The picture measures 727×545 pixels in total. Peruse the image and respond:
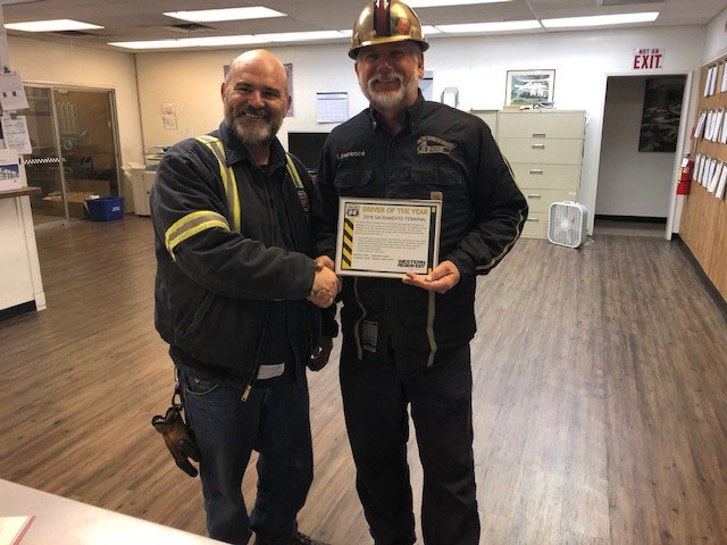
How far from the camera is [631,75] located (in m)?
7.02

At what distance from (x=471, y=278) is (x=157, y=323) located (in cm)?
88

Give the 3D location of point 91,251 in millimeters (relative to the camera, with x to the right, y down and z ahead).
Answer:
(-3097, -239, 6559)

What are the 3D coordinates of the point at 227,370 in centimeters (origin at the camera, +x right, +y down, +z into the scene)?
(-36, 26, 152)

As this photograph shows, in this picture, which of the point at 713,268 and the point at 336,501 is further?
the point at 713,268

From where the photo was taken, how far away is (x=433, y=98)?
7883mm

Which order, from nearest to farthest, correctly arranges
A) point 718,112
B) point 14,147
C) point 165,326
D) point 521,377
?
point 165,326 → point 521,377 → point 14,147 → point 718,112

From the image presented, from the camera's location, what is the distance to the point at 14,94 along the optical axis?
4105 mm

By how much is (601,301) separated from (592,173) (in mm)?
3276

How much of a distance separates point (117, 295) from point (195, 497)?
3.09 m

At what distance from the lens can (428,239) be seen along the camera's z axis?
150 centimetres

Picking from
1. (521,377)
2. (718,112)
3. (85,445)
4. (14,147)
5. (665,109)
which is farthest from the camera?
(665,109)

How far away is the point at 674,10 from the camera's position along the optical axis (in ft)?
19.0

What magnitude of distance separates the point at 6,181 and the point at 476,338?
3494 millimetres

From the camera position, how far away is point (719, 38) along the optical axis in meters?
5.68

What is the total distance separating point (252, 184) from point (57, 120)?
8.02 meters

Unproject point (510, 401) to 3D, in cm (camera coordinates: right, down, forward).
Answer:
(77, 67, 300)

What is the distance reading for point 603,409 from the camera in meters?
2.91

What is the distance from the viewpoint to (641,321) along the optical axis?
13.8 feet

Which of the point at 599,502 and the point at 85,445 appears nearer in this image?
the point at 599,502

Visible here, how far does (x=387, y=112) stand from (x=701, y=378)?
271 cm

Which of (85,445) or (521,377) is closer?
(85,445)

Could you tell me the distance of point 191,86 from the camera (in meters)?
9.13
